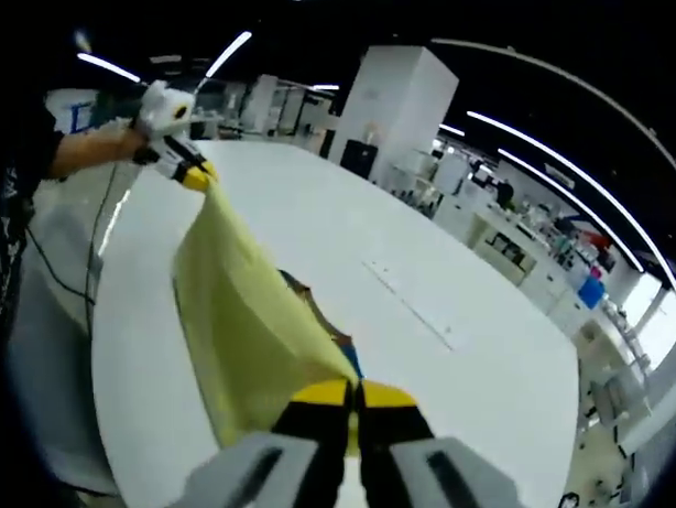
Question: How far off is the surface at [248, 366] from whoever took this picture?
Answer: 17.2 cm

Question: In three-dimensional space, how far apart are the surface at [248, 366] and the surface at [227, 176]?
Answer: 82.3 cm

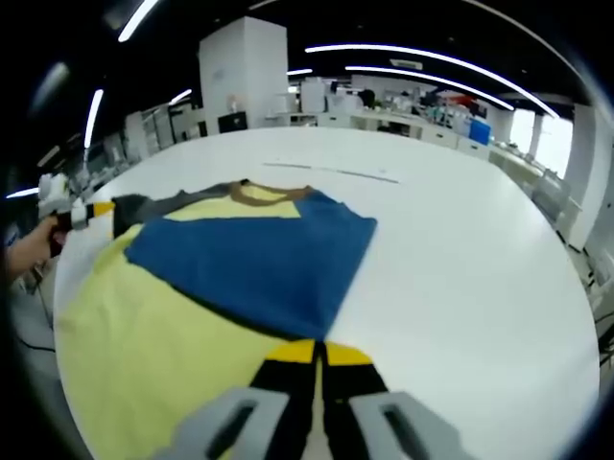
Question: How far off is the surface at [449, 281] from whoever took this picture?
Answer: 15.7 cm

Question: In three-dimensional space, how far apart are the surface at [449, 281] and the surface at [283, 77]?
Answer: 376.2 cm

